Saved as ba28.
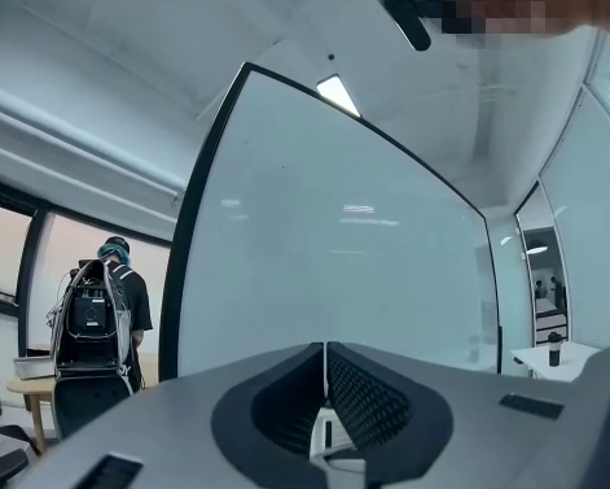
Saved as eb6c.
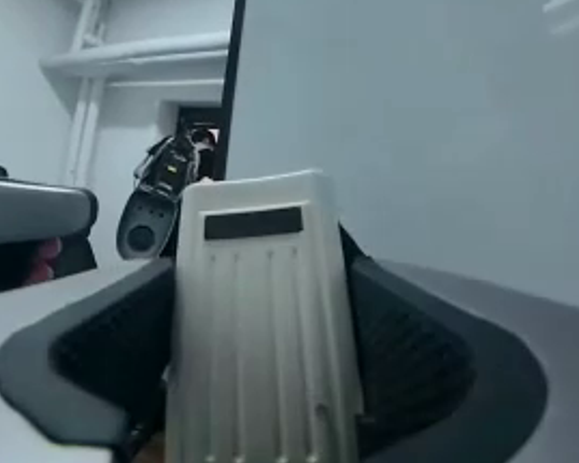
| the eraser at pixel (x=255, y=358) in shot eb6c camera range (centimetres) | 9.5 |
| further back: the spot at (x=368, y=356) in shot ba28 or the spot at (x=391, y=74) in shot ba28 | spot at (x=391, y=74) in shot ba28 |
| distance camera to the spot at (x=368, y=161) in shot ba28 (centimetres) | 39.0 |
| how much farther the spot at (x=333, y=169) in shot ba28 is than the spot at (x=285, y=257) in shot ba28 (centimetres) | 7.7 |
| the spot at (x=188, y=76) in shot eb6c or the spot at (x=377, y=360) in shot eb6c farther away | spot at (x=188, y=76) in shot eb6c |
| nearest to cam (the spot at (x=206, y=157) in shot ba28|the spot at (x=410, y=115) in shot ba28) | spot at (x=206, y=157) in shot ba28 |
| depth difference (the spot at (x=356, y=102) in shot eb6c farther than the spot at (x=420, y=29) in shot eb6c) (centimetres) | 4.5 |
